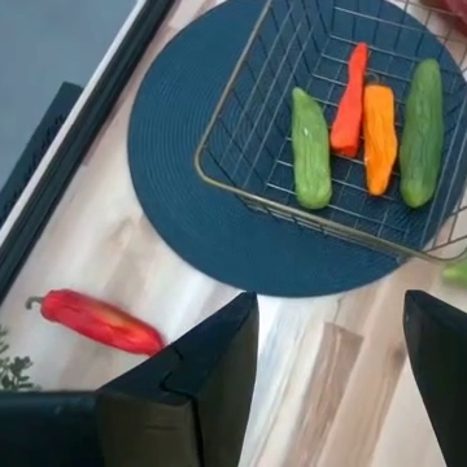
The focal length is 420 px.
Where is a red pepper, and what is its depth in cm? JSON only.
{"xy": [90, 317], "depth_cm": 39.6}
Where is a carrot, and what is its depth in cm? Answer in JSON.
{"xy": [349, 109], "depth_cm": 43.9}
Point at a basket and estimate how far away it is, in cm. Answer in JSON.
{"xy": [306, 34], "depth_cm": 50.2}
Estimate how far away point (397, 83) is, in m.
0.476
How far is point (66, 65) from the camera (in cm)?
150.4
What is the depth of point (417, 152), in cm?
41.2
